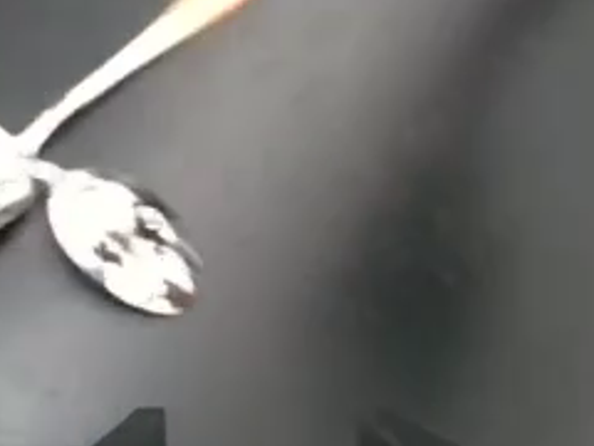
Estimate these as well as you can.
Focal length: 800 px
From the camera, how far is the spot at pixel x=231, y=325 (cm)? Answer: Maybe 30.7 centimetres.
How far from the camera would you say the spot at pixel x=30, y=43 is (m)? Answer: About 0.336 metres from the camera.
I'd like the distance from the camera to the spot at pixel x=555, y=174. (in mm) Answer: I'd say 385 millimetres.
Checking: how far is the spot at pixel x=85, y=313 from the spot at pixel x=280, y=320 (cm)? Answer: Just about 7.6 centimetres.
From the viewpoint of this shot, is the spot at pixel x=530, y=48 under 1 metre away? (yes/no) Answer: yes
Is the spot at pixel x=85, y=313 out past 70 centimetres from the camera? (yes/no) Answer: no
